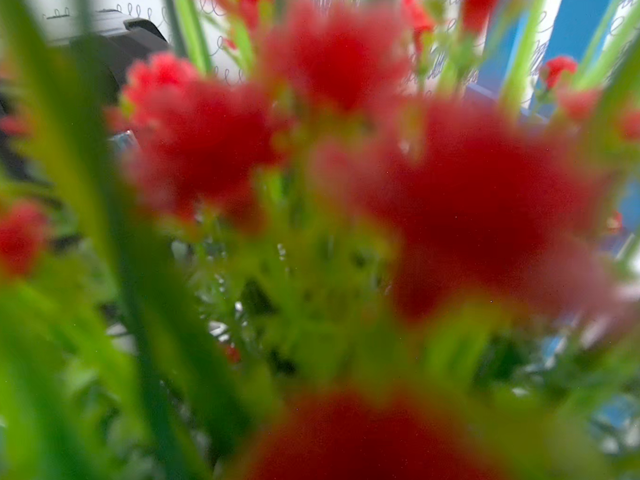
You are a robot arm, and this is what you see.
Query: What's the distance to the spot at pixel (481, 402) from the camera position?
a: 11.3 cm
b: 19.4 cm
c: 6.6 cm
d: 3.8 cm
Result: c
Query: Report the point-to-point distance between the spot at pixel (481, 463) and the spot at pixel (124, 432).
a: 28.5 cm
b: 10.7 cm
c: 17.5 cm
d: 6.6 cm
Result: d
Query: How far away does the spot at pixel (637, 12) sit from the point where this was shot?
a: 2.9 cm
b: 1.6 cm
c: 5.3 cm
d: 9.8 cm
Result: c
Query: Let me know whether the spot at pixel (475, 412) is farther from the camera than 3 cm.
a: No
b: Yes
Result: b
